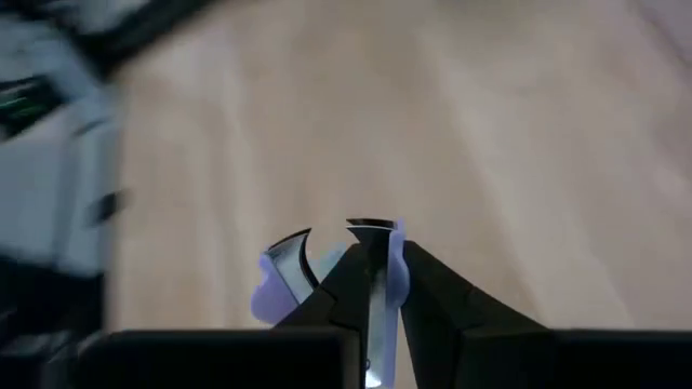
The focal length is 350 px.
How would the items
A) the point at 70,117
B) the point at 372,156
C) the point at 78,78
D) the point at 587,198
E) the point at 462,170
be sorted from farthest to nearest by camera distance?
the point at 70,117 → the point at 78,78 → the point at 372,156 → the point at 462,170 → the point at 587,198

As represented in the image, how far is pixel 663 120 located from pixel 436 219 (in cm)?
15.8

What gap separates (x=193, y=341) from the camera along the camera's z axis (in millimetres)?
35

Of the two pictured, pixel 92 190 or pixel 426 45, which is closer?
pixel 426 45

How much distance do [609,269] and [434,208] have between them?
0.381 ft

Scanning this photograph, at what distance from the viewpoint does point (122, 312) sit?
0.374 m

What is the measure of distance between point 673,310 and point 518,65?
7.49 inches

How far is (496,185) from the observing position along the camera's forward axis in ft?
0.838

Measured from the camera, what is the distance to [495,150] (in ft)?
0.860

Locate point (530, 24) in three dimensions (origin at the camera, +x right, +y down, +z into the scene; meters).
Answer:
(0.145, -0.138, 0.276)

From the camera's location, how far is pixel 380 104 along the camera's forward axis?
1.026 feet

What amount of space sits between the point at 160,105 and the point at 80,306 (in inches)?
10.05

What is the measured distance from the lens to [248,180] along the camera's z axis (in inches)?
13.85

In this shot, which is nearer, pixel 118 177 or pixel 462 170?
pixel 462 170

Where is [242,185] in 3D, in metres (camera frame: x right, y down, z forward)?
(-0.106, -0.012, 0.353)

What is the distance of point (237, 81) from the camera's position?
0.397 m

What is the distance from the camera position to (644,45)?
0.786 ft

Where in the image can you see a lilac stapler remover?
(283, 283)
